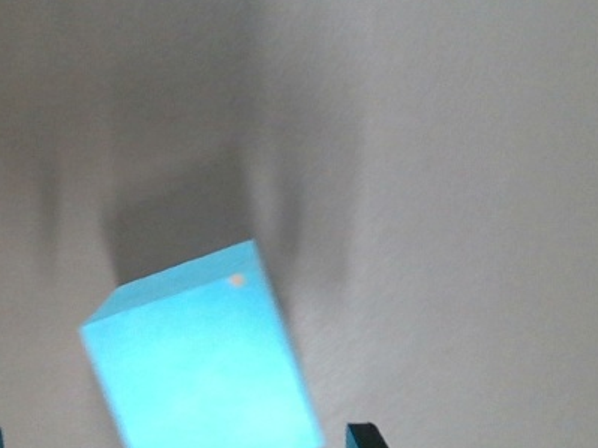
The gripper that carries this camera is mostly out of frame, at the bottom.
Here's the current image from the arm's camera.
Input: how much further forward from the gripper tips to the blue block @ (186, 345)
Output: 1.4 cm
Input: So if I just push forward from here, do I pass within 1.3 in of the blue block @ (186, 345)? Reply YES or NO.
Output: YES
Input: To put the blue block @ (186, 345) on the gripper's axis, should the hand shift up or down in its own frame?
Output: up
